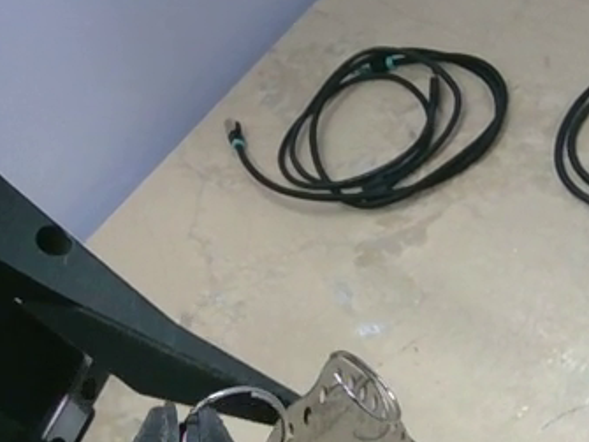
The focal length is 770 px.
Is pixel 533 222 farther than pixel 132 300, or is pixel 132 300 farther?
pixel 533 222

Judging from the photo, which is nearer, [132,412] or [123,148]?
[132,412]

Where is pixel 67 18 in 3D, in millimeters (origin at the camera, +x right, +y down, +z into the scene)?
(-209, -185, 693)

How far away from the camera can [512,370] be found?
50.2 centimetres

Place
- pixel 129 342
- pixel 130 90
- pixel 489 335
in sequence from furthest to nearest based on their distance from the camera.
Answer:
pixel 130 90, pixel 489 335, pixel 129 342

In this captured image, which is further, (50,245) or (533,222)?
(533,222)

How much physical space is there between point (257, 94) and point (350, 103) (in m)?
0.113

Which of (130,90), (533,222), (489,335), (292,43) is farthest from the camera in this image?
(292,43)

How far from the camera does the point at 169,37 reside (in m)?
0.770

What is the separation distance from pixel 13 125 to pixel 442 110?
1.258 feet

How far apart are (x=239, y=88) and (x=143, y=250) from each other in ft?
0.671

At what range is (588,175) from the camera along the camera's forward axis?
565 millimetres

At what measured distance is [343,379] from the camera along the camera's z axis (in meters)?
0.179

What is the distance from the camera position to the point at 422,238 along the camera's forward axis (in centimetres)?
59.4

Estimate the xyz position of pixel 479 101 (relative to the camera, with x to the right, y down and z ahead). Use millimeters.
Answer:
(147, -96, 653)

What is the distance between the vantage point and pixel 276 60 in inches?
31.75

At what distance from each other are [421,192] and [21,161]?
1.214ft

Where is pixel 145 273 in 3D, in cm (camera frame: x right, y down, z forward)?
(-13.9, 4.9, 69.7)

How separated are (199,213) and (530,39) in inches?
12.57

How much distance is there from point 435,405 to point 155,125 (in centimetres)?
43.2

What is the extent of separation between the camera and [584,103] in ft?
1.987

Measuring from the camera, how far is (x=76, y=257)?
184 mm

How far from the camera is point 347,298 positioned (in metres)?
0.587
